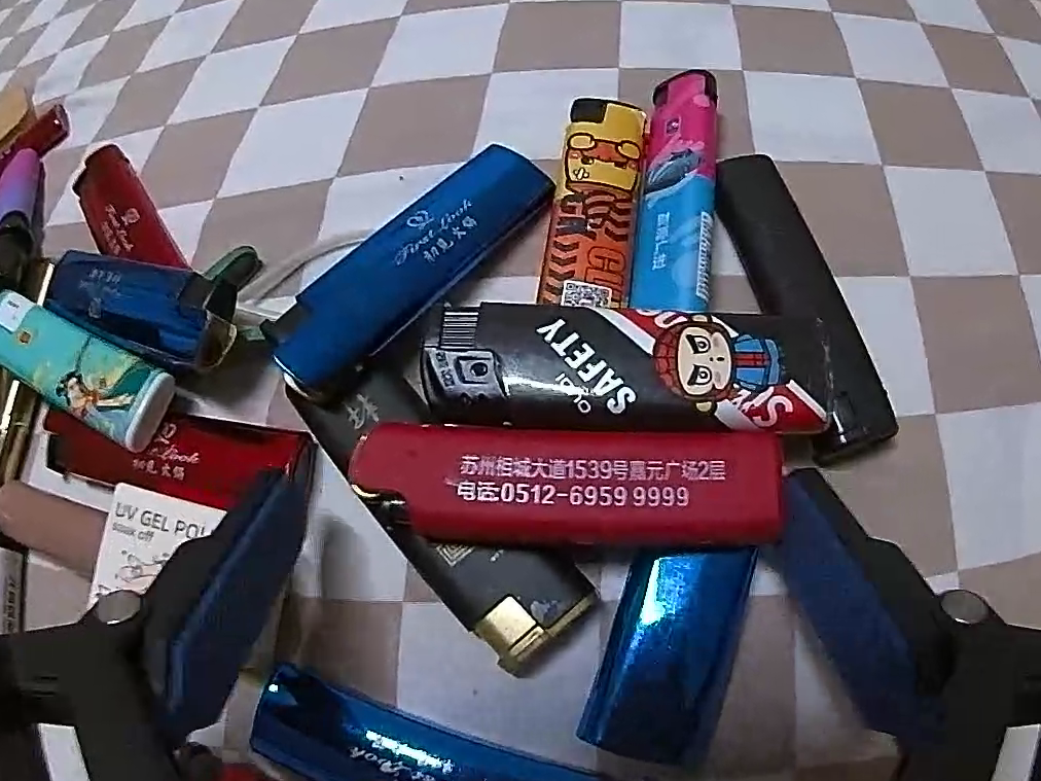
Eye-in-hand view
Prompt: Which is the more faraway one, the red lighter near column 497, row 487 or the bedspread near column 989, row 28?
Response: bedspread

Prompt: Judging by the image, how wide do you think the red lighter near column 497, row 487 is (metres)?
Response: 0.021

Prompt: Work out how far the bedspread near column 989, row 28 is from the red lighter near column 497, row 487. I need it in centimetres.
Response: 25.6

